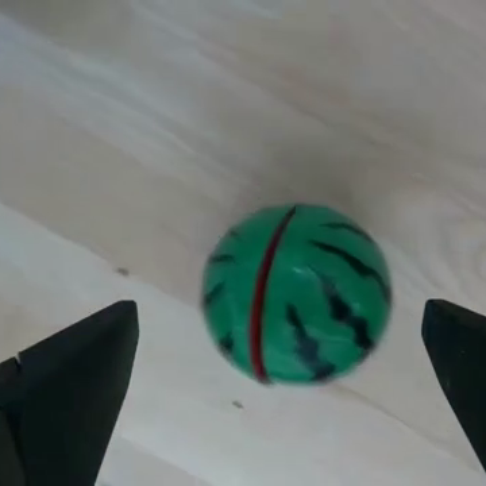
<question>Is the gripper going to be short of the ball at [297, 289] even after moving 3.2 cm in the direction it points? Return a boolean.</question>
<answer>false</answer>
